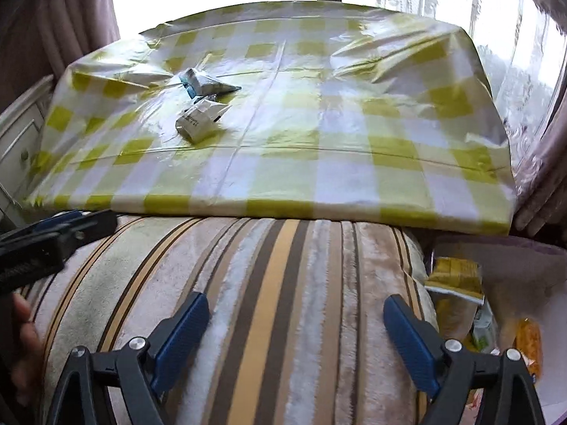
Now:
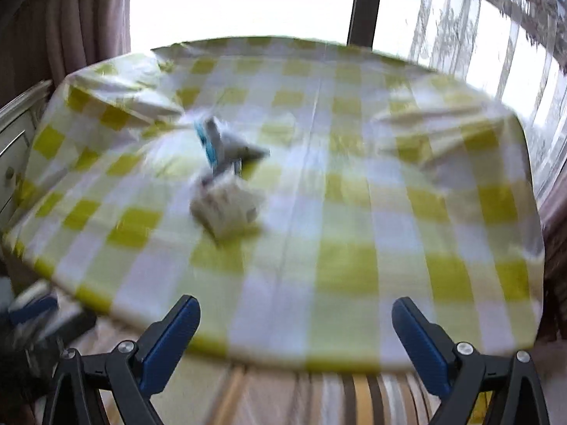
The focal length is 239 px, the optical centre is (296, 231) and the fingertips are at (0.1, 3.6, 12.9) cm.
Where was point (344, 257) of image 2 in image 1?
[290, 138]
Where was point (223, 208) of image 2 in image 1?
[196, 118]
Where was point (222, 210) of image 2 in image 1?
[196, 119]
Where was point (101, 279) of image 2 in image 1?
[106, 187]
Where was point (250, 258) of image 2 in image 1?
[215, 146]
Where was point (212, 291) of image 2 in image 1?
[184, 169]
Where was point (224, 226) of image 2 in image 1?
[198, 130]
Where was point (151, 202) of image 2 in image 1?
[147, 133]
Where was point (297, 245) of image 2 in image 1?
[253, 134]
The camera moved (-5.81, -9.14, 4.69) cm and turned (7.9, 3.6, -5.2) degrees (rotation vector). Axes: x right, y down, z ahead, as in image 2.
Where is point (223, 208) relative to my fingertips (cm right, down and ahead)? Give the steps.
Same point in image 1: (196, 118)
Lens distortion: too large to triangulate
Depth ≈ 21.1 cm
Right of the camera ≈ -6.7 cm
Down from the camera ≈ -2.0 cm
Offset = (right, down, depth) - fingertips = (-6.7, -2.0, 21.1) - (0.1, 3.6, 12.9) = (-6.8, -5.6, 8.2) cm
Between the fingers? no
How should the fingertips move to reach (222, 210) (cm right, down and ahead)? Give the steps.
Same point in image 1: (196, 119)
Lens distortion: too large to triangulate
Depth ≈ 21.1 cm
Right of the camera ≈ -6.8 cm
Down from the camera ≈ -1.9 cm
Offset = (right, down, depth) - fingertips = (-6.8, -1.9, 21.1) - (0.1, 3.6, 12.9) = (-6.9, -5.5, 8.2) cm
Between the fingers? no
